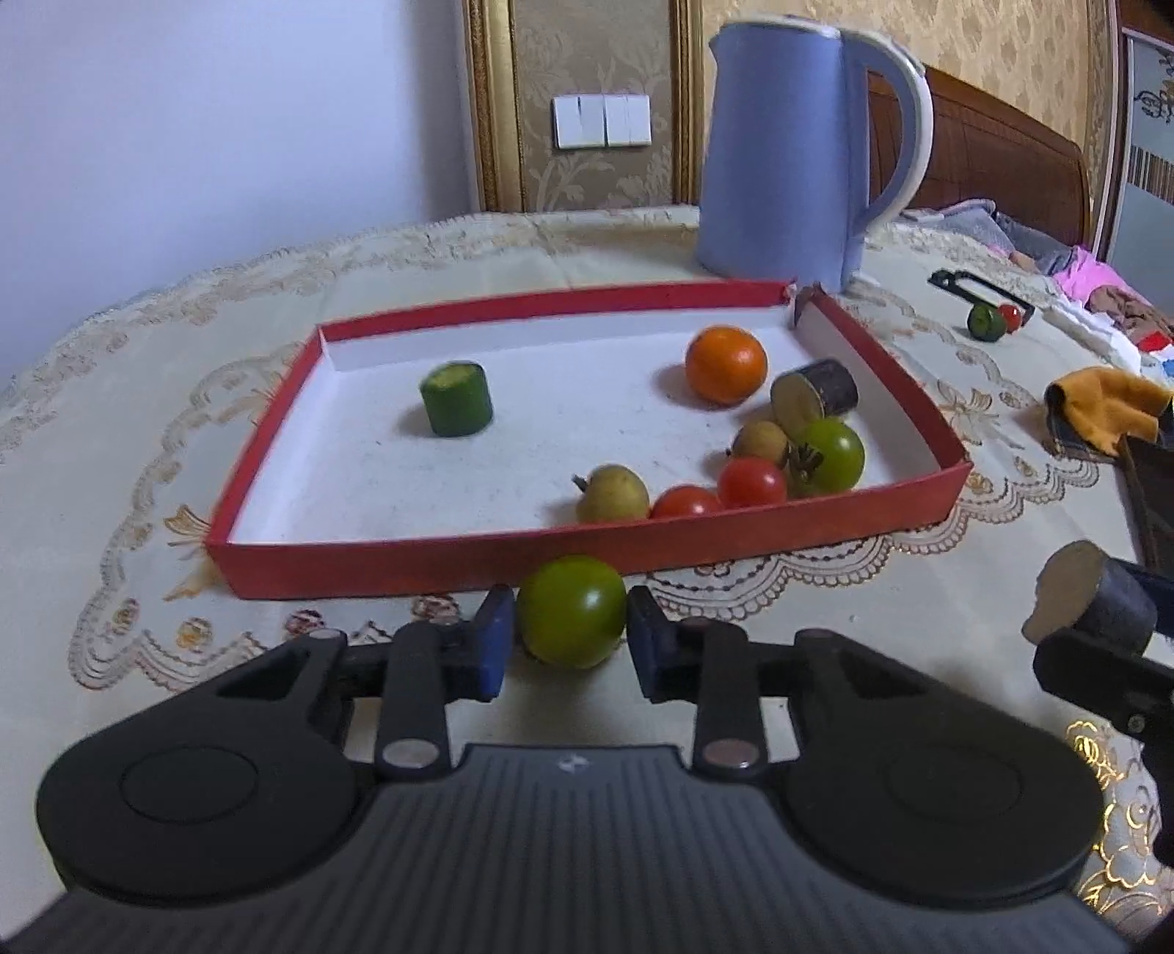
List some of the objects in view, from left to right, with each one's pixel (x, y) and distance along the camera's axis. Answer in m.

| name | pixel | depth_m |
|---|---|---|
| red and white box | [343, 486] | 0.243 |
| green cucumber piece | [456, 397] | 0.249 |
| white light switch | [569, 133] | 0.785 |
| white light switch | [591, 106] | 0.767 |
| small brown-green fruit | [612, 493] | 0.196 |
| white light switch | [615, 110] | 0.783 |
| white light switch | [638, 114] | 0.798 |
| red cherry tomato | [679, 500] | 0.195 |
| orange fruit | [725, 365] | 0.265 |
| red cherry tomato | [744, 481] | 0.209 |
| small brown-green fruit | [762, 439] | 0.223 |
| blue pitcher | [785, 188] | 0.363 |
| black peeler | [949, 281] | 0.462 |
| green cucumber piece | [985, 323] | 0.345 |

